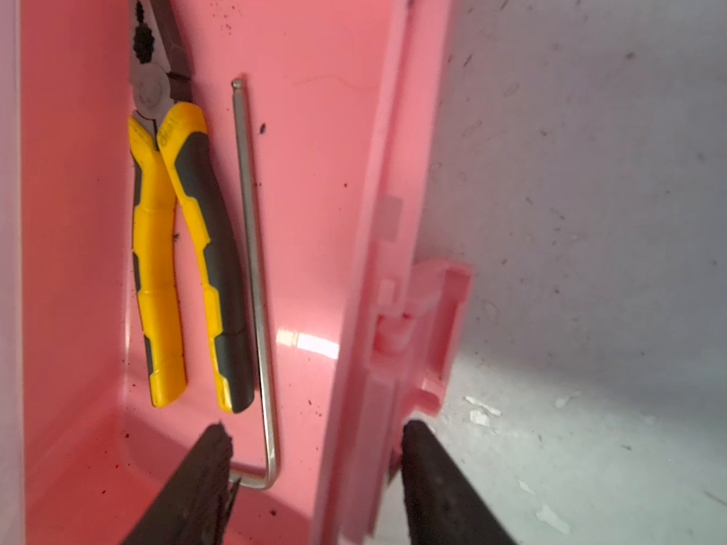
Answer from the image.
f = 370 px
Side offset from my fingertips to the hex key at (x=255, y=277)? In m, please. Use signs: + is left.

+0.024

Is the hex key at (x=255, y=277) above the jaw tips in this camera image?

yes

